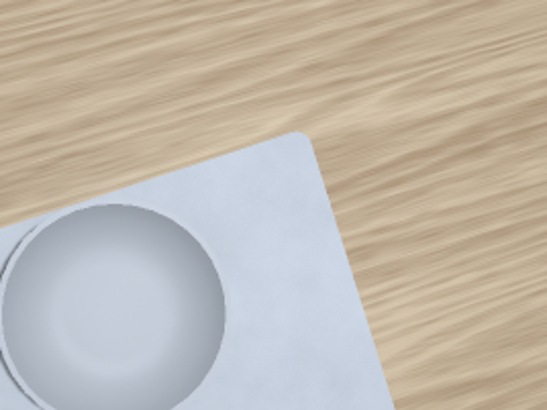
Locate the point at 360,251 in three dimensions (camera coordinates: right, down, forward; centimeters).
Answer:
(4.9, 2.7, 46.8)

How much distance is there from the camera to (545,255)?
0.495 metres

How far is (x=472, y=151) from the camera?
48.6 cm

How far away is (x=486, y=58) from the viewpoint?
1.609ft

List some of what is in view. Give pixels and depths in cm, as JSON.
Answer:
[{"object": "bowl", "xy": [113, 315], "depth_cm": 42.9}]

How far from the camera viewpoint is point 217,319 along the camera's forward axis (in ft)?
1.398

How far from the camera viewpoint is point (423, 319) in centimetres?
47.5

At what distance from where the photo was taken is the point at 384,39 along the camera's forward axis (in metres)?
0.476

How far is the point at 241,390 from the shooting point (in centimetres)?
44.8

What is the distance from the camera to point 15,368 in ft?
1.298
